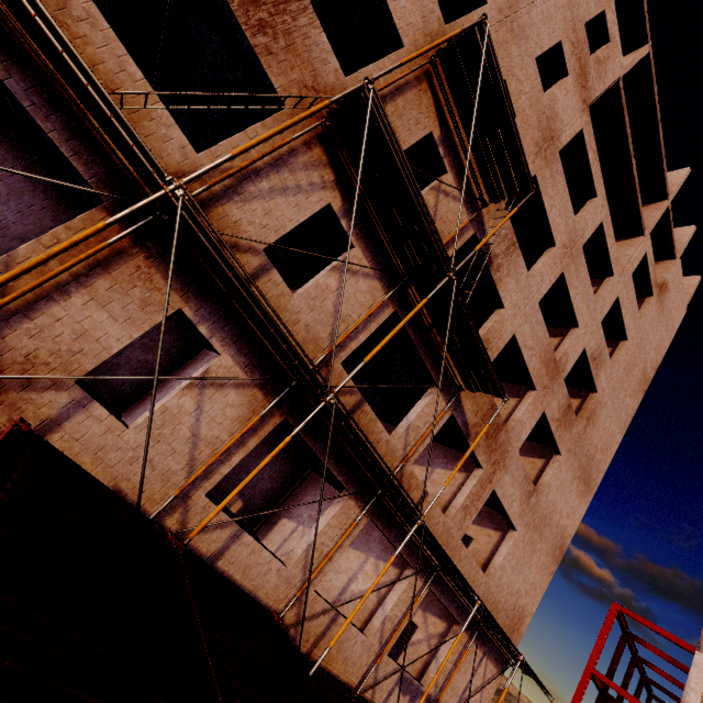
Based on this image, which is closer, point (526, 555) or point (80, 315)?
point (80, 315)

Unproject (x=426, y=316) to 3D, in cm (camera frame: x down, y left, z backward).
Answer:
(-99, -215, -1003)

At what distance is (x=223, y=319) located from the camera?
6.90 m

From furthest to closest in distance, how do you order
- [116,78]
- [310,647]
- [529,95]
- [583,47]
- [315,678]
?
[583,47]
[529,95]
[310,647]
[315,678]
[116,78]

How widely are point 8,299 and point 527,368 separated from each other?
14.3 metres

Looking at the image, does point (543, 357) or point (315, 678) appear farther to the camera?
point (543, 357)

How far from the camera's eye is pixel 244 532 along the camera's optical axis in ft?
24.7

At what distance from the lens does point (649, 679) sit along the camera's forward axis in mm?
26766

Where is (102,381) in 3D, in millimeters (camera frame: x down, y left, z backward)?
(1074, 8848, -12500)

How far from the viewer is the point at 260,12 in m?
6.77

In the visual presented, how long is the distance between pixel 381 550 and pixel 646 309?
19.4 m

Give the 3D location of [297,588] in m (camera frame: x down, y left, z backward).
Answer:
(5.67, 1.30, -8.41)

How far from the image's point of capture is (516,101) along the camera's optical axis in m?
11.4

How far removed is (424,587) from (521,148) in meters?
12.9

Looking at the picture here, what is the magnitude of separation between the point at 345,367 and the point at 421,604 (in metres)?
10.1

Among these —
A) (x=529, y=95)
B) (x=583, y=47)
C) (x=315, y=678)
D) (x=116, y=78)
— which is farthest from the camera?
(x=583, y=47)

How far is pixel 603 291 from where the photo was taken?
644 inches

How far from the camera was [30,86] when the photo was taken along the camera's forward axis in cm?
509

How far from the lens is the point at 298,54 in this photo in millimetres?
7258

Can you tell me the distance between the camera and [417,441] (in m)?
10.3

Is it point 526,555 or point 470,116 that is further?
point 526,555

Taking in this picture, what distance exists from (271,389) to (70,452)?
351cm

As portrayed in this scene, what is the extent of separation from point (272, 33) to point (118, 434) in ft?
26.7
